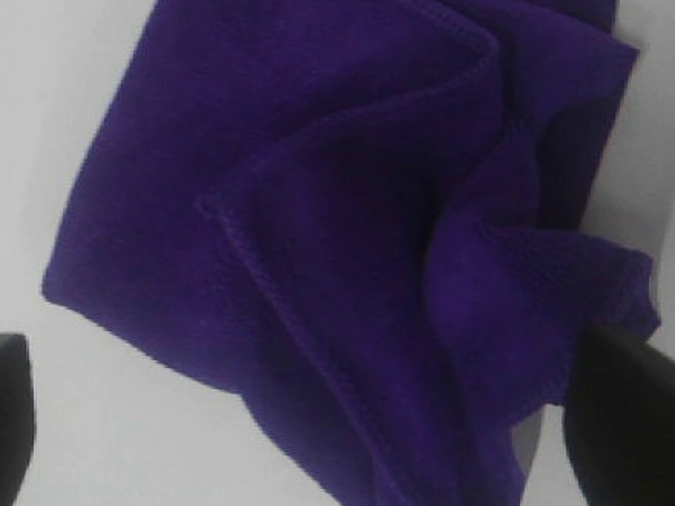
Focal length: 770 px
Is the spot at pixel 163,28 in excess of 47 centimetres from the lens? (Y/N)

N

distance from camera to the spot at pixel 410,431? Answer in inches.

I'd say 7.8 inches.

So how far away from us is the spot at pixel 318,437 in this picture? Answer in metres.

Estimated at 0.216 metres.

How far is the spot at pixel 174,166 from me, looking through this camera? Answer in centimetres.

Around 21.8 centimetres.

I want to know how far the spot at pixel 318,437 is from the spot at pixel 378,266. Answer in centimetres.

approx 5.3 centimetres

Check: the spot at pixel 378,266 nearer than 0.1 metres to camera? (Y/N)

N

